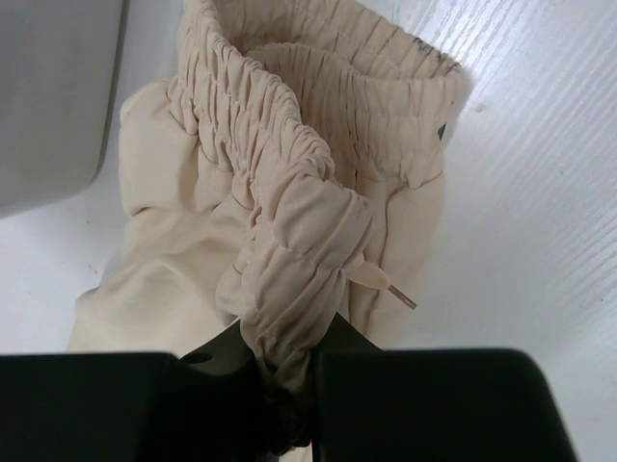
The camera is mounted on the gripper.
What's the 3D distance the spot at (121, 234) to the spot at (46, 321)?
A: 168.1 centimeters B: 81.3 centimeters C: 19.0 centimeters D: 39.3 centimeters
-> C
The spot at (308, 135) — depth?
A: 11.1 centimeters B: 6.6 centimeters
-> A
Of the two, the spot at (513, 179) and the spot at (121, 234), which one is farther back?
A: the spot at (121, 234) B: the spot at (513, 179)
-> A
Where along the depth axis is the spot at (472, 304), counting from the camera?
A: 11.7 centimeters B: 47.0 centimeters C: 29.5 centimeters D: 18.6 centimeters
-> D
